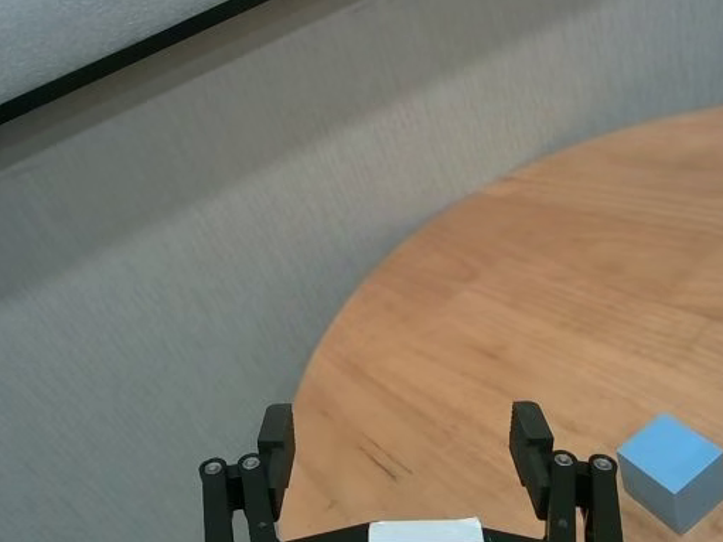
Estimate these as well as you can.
(1) Which one is closer up, the point at [436, 361] or the point at [275, 258]?
Solution: The point at [436, 361], it seems.
(2) Which one is closer up, the point at [542, 140] or the point at [425, 6]?
Solution: The point at [425, 6], it seems.
(3) Which one is closer up, the point at [660, 180] or the point at [551, 30]?
Solution: The point at [660, 180], it seems.
(4) Is the point at [157, 316] at less than 200 mm from the camera? Answer yes or no.
Solution: No.
